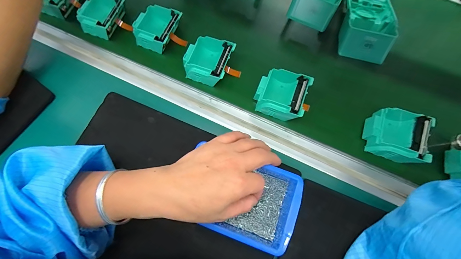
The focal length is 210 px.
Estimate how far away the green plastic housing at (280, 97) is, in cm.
35.6
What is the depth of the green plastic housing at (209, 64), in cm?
37.7
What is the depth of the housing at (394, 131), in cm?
33.0
